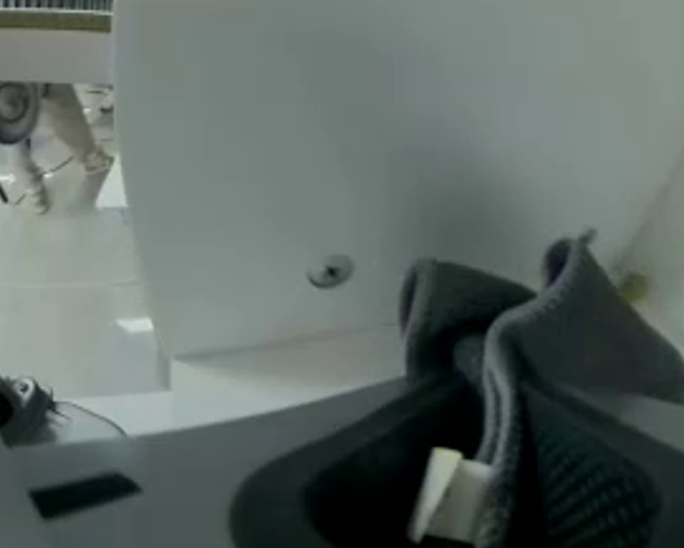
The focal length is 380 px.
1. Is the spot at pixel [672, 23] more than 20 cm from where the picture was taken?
No.
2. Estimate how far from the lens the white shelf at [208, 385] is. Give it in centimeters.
14.2 cm.
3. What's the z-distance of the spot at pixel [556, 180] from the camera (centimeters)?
12.8 cm.
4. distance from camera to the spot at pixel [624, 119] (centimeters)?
11.3 cm.
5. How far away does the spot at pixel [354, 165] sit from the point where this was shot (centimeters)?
10.3 cm.
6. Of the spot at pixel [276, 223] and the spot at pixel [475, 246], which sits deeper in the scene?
The spot at pixel [475, 246].
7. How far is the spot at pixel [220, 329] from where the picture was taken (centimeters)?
13.6 cm.
